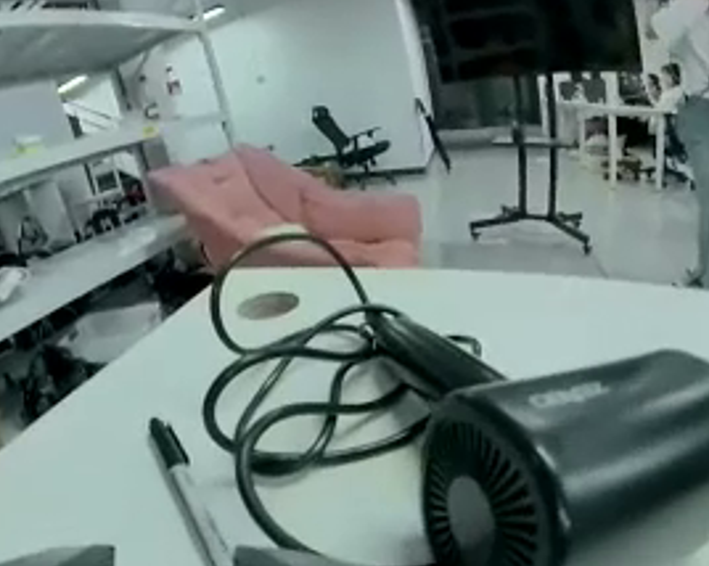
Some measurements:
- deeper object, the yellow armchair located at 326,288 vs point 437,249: Not found.
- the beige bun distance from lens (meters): Beige bun not found.
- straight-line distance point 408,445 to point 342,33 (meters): 5.33
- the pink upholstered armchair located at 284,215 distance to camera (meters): 1.51
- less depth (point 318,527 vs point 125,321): point 318,527
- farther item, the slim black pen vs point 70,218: point 70,218
